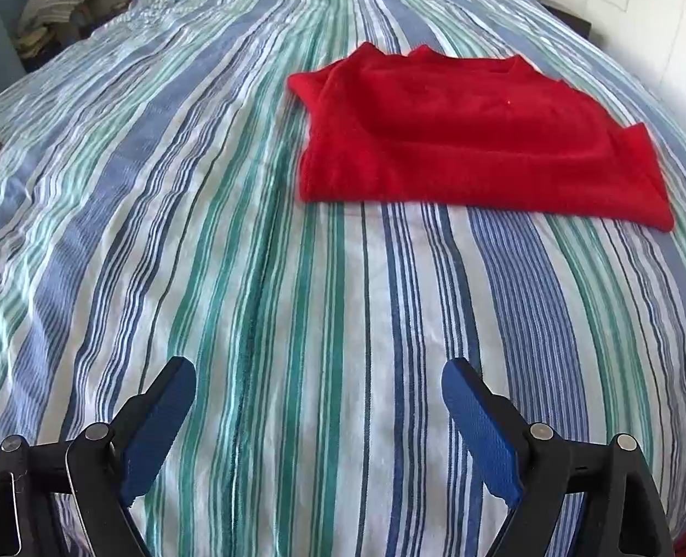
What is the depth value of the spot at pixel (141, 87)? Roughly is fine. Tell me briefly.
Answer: The spot at pixel (141, 87) is at a depth of 0.35 metres.
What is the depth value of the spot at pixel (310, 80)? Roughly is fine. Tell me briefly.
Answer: The spot at pixel (310, 80) is at a depth of 0.30 metres.
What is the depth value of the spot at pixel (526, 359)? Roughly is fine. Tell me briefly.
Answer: The spot at pixel (526, 359) is at a depth of 0.17 metres.
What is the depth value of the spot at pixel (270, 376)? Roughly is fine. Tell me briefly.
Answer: The spot at pixel (270, 376) is at a depth of 0.16 metres.
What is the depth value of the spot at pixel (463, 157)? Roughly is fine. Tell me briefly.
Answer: The spot at pixel (463, 157) is at a depth of 0.24 metres.
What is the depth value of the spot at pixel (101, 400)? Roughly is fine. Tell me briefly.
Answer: The spot at pixel (101, 400) is at a depth of 0.15 metres.
